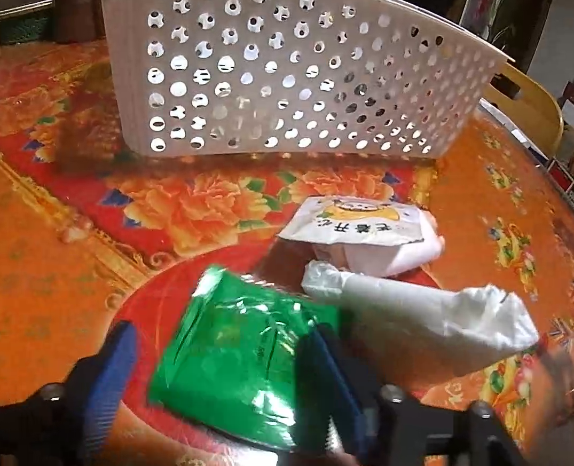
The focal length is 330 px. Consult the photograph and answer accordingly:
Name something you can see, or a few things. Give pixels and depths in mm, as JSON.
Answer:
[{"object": "white soft bag", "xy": [424, 326], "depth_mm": 96}, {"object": "white perforated basket", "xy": [285, 64], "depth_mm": 153}, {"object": "white-pink pouch", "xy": [365, 235], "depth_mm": 137}, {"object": "green foil packet", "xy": [248, 358], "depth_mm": 111}]

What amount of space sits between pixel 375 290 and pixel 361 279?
1.1 centimetres

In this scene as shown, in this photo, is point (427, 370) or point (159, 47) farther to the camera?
point (159, 47)

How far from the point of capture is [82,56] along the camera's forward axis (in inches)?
12.04

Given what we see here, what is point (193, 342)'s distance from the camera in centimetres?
11.3

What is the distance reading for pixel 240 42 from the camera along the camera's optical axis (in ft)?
0.448

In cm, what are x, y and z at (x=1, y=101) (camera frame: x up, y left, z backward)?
(13.9, 27.7, -21.6)

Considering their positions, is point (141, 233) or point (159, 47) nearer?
point (159, 47)

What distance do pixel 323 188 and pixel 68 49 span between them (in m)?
0.397

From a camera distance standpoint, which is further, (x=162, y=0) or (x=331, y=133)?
(x=331, y=133)

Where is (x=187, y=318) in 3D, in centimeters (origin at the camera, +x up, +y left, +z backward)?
(-3.3, 3.8, -11.9)

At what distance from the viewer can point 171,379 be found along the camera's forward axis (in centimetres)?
10.4

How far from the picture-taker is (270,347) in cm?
11.6

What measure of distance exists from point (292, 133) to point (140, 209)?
103 mm

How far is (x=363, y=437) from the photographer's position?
6.7cm

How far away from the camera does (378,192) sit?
0.227m

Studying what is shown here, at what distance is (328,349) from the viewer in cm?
10.2

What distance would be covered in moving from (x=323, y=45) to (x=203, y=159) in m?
0.106
